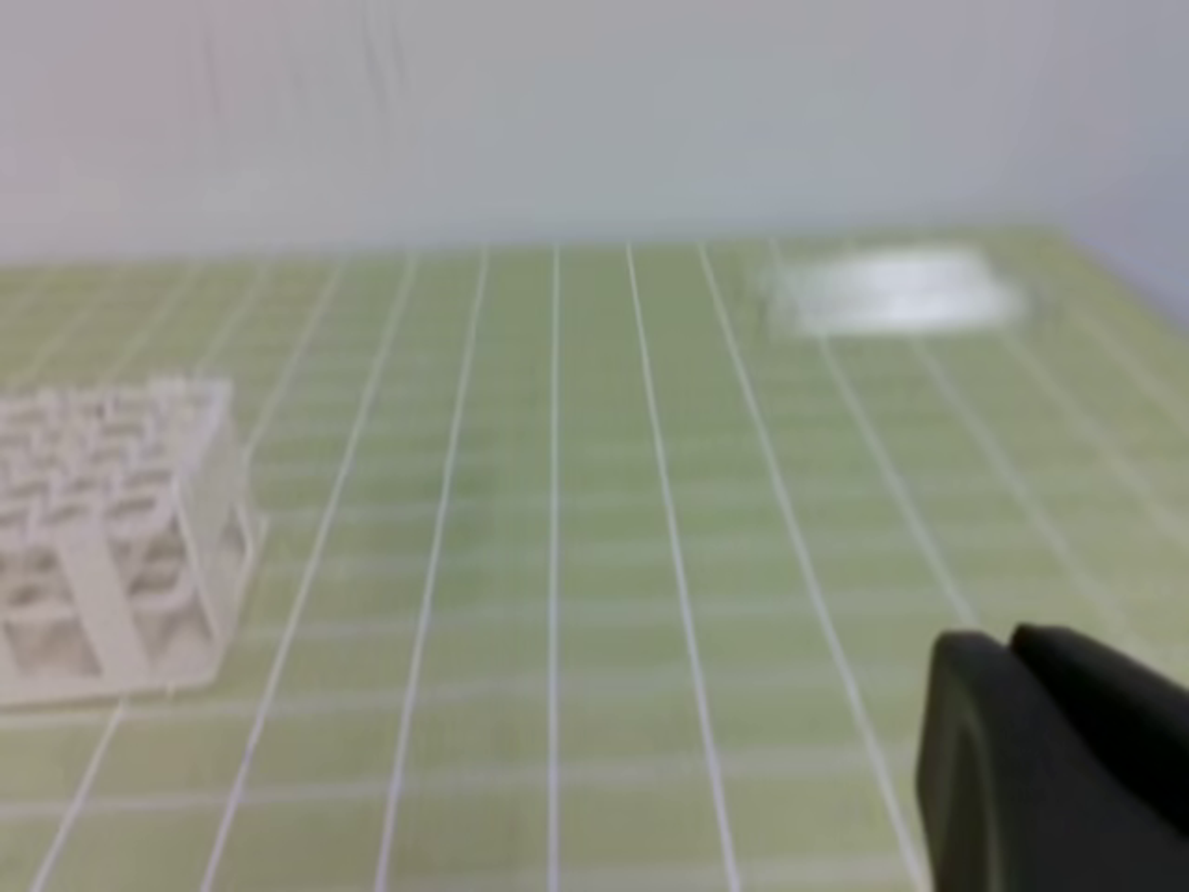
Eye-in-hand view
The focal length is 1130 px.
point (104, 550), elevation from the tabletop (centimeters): 5.9
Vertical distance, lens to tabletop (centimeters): 24.5
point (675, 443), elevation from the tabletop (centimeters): 0.0
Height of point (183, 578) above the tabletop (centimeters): 3.8
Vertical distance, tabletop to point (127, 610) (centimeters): 3.5
